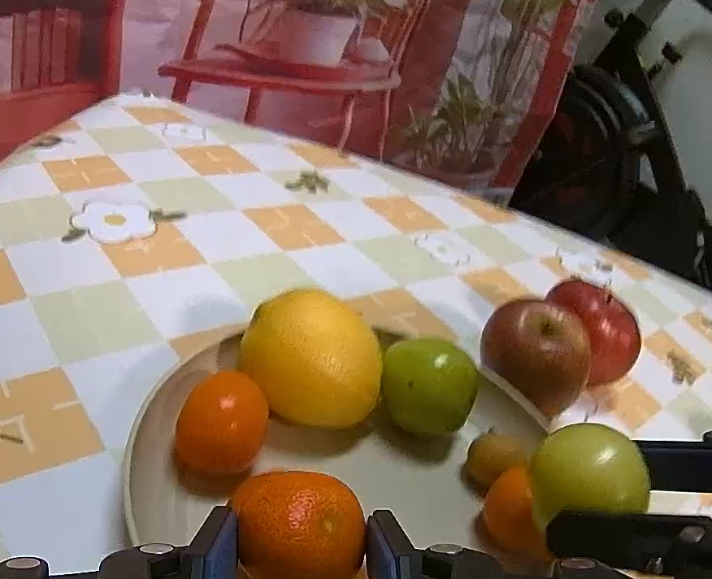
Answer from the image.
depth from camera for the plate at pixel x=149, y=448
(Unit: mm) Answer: 213
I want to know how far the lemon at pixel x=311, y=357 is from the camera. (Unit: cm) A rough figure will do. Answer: 24
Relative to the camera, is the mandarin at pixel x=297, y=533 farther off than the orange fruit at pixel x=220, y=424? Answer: no
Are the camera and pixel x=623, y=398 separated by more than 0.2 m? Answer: yes
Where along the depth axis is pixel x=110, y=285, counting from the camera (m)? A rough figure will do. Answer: 0.31
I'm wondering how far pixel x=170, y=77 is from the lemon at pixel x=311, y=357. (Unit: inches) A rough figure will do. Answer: 27
